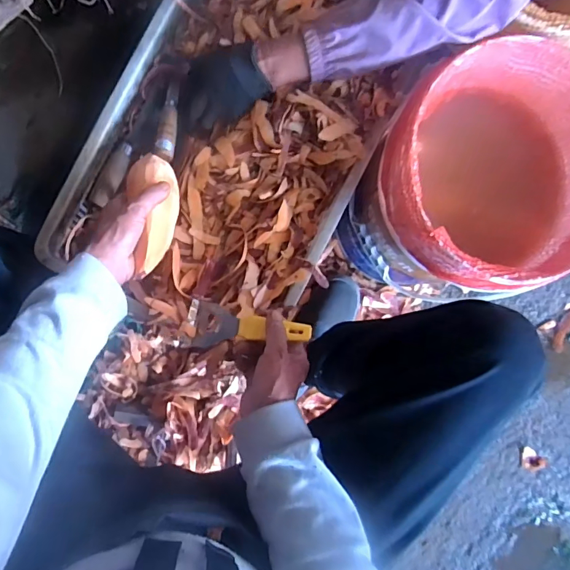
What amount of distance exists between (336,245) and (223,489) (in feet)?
1.827

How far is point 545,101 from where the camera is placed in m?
0.683

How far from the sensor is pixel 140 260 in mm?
511

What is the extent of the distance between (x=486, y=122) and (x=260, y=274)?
399mm

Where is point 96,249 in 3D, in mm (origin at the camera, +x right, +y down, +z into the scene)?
(-203, -36, 456)

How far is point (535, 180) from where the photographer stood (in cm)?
70.4

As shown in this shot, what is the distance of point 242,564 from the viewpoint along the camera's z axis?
37.2cm

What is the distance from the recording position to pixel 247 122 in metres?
0.645

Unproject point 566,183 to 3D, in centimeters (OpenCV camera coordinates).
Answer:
(40.5, -14.2, 70.1)

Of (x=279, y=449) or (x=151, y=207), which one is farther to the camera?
(x=151, y=207)

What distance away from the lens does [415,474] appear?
41.4 centimetres

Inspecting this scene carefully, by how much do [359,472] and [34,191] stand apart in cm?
81.8

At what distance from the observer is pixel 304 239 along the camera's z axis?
25.89 inches

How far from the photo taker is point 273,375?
45.4 cm

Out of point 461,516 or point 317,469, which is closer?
point 317,469

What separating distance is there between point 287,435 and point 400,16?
502 millimetres

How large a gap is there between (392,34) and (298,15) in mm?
160

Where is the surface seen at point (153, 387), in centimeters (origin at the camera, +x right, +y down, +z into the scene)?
(-25.7, 20.0, 80.9)

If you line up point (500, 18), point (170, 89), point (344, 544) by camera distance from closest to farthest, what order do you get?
point (344, 544) → point (500, 18) → point (170, 89)

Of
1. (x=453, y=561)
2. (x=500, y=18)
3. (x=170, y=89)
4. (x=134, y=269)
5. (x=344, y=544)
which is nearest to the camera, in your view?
(x=344, y=544)

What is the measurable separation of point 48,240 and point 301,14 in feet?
1.550

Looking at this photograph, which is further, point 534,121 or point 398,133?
point 534,121

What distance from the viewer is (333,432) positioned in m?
0.473
